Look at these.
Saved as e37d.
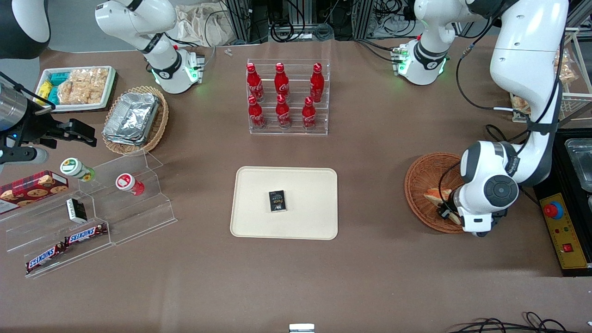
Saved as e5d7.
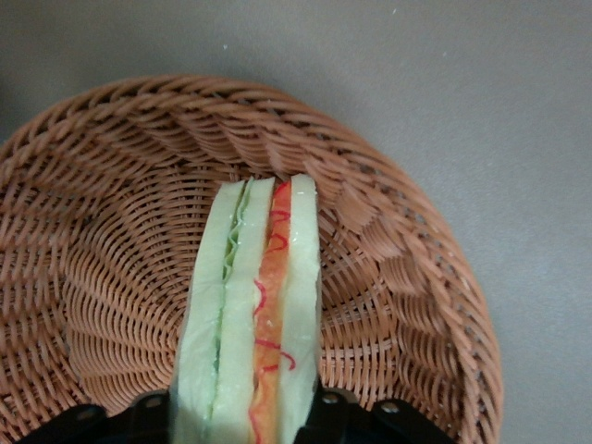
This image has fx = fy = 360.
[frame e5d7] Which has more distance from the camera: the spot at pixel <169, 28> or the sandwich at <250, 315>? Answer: The spot at pixel <169, 28>.
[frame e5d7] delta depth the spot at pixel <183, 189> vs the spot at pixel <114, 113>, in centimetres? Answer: Roughly 4.5 centimeters.
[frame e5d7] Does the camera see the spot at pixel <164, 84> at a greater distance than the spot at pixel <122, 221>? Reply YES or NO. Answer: NO.
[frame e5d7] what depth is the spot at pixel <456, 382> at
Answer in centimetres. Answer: Roughly 15.5 centimeters.
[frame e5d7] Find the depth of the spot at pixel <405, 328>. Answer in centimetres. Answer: Roughly 18.5 centimeters.
